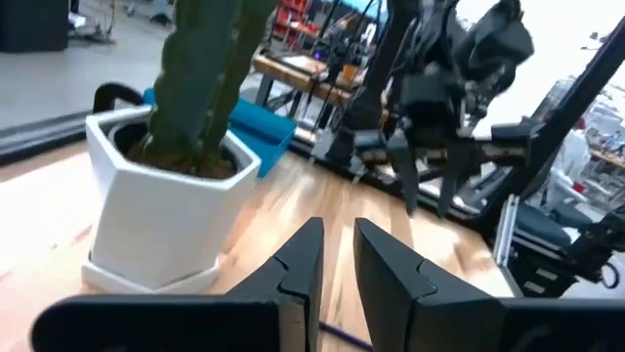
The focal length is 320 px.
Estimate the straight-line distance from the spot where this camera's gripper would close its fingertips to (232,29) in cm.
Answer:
16.5

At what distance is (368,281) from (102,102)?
2.146 ft

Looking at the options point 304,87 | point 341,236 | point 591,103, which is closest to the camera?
point 341,236

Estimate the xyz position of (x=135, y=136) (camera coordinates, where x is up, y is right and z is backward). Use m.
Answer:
(0.038, -0.162, -0.283)

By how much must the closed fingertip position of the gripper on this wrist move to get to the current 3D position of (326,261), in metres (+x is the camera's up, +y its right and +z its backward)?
(-0.095, 0.006, -0.327)

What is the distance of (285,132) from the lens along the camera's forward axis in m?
0.71

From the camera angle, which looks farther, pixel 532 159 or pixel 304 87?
pixel 304 87

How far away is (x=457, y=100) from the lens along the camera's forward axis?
33.7cm

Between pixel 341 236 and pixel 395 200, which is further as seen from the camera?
pixel 395 200

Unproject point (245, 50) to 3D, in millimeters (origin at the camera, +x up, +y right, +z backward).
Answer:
(95, -51, -233)

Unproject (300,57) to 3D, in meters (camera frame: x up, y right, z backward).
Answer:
(0.906, -0.107, -2.352)

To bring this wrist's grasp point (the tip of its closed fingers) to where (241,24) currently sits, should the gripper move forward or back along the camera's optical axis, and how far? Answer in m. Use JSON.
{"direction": "forward", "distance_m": 0.099}

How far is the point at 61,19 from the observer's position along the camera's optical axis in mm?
2983

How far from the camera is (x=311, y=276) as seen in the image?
0.217ft

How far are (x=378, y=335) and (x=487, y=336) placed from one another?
0.05 meters

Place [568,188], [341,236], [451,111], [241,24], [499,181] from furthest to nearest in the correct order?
[568,188], [499,181], [341,236], [451,111], [241,24]

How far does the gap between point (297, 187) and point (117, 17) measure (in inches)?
244.16

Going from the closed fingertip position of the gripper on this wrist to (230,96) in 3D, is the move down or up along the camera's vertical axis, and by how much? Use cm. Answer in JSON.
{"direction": "up", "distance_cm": 8.6}

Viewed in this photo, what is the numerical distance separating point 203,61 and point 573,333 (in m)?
0.23

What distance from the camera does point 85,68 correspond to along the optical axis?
296.5 centimetres

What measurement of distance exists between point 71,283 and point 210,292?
121 mm

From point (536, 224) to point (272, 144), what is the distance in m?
2.19

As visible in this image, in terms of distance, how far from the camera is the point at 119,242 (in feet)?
0.84

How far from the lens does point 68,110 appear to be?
2.24 m

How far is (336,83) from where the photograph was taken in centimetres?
180.6

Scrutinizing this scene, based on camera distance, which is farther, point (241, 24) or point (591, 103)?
point (591, 103)

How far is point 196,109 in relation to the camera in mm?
236
